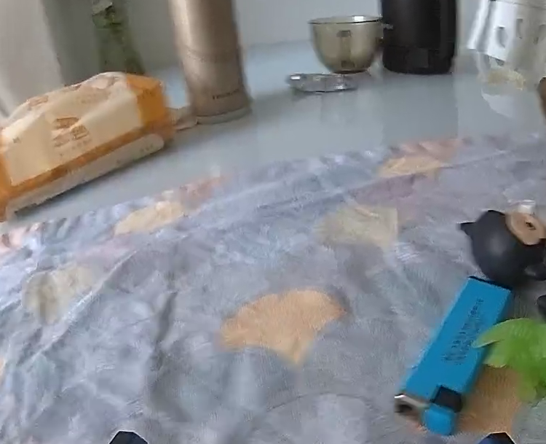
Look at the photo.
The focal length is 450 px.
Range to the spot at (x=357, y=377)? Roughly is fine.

17 cm.

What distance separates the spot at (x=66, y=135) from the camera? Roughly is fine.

38 cm.

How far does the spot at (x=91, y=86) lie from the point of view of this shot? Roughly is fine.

42 cm.

